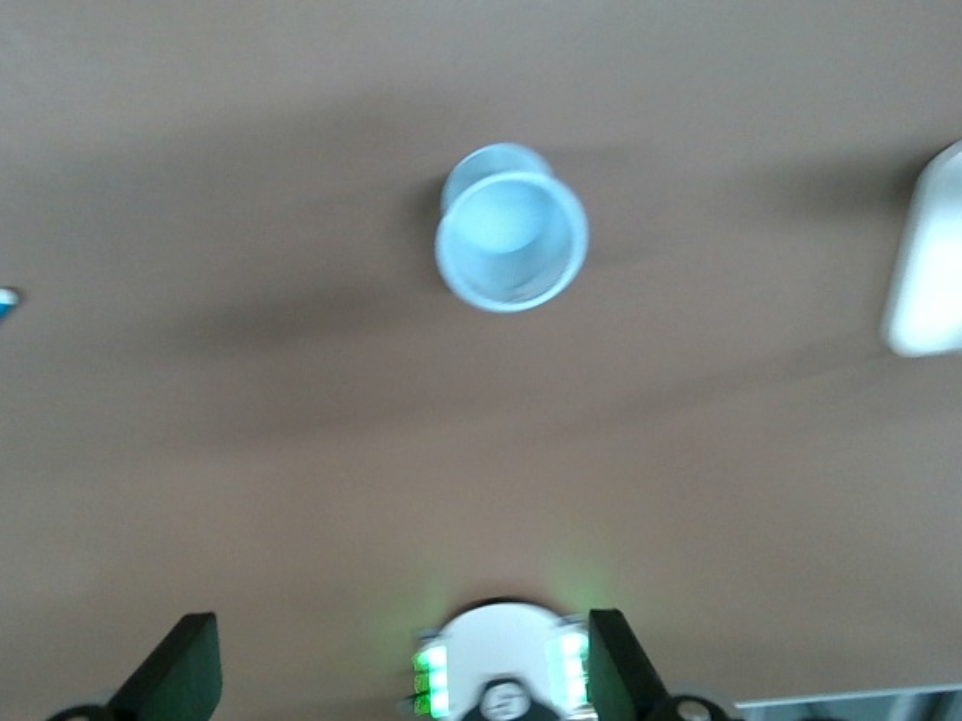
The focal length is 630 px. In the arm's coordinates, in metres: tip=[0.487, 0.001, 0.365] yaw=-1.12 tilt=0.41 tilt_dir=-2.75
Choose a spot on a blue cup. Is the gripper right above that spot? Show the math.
Blue cup: at (511, 229)
Going straight down, the gripper lands at: (437, 229)
Offset right in the picture ≈ 0.056 m
Offset up in the picture ≈ 0.001 m
Picture right, in the arm's axes = (cos(yaw), sin(yaw)) = (cos(-1.12), sin(-1.12)) = (0.436, -0.900)
Picture up, in the arm's axes = (-sin(yaw), cos(yaw)) = (0.900, 0.436)
Move = offset right × picture right + offset up × picture up = 0.056 × (0.436, -0.900) + 0.001 × (0.900, 0.436) = (0.025, -0.050) m
Target = tip + move = (0.487, 0.001) + (0.025, -0.050) = (0.512, -0.049) m
Length of the move = √(0.025² + (-0.050)²) = 0.056 m
Lined up (within 0.02 m)? 0.056 ≥ 0.02, so no
